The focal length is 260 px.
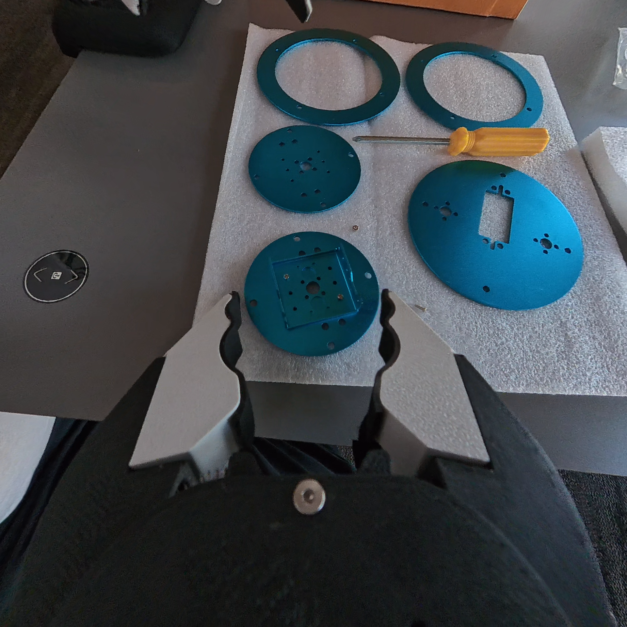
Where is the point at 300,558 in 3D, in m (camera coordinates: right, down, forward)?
(-0.002, 0.040, 0.043)

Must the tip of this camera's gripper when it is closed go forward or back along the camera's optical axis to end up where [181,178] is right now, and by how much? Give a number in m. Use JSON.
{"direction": "forward", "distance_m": 0.033}

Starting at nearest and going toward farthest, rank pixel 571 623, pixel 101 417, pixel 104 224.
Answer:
pixel 571 623 → pixel 101 417 → pixel 104 224

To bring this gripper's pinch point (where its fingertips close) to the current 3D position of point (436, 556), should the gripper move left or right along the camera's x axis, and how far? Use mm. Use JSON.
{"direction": "right", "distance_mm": 22}

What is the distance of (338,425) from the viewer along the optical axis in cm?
14.0

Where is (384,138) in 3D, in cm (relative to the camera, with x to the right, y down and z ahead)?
(5.3, -13.0, 19.5)

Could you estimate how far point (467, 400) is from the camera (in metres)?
0.073

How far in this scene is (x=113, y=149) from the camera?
19.1 centimetres

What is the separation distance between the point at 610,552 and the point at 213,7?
4.561 feet

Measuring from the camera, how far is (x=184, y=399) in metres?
0.074

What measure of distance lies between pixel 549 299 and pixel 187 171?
0.847 feet

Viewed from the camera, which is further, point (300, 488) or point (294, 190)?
point (294, 190)

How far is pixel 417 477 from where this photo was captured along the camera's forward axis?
0.065 metres

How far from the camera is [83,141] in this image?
19.1cm

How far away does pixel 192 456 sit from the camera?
2.40 inches

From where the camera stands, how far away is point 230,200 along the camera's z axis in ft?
0.585

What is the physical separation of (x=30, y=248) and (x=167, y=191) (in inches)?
3.45

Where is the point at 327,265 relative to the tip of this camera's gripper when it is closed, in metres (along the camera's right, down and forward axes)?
(0.010, -0.016, 0.009)

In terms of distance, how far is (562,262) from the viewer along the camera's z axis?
0.578ft

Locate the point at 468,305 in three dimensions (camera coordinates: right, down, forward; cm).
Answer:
(9.7, -0.5, 16.4)

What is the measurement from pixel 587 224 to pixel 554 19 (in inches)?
10.65

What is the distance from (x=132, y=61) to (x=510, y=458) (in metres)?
0.355

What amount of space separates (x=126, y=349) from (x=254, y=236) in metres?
0.100

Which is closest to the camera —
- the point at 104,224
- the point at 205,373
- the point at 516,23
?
the point at 205,373

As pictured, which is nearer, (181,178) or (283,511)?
(283,511)

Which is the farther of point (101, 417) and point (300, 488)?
point (101, 417)

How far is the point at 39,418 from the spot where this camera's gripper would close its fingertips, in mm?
257
